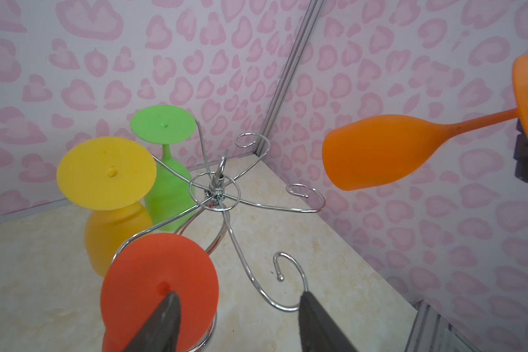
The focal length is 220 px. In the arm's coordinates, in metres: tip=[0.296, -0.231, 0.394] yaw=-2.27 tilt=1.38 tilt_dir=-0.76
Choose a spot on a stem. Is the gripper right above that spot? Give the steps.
Stem: at (470, 125)
Spot straight below the gripper: below the picture
Gap right in the picture ≈ 0.194 m
Gap up in the picture ≈ 0.133 m
Picture right, in the arm's axes = (cos(yaw), sin(yaw)) = (cos(-2.27), sin(-2.27)) = (-0.644, -0.765)
Picture up, in the arm's axes = (-sin(yaw), cos(yaw)) = (0.765, -0.644)
Move = gap right * picture right + gap up * picture up = 0.194 * (-0.644, -0.765) + 0.133 * (0.765, -0.644) = (-0.023, -0.234) m
New position = tip + move = (0.296, -0.231) + (-0.023, -0.234) = (0.273, -0.465) m
Length of the move = sqrt((-0.023)^2 + (-0.234)^2) = 0.235 m
Lined up (within 0.02 m)? 0.235 >= 0.02, so no
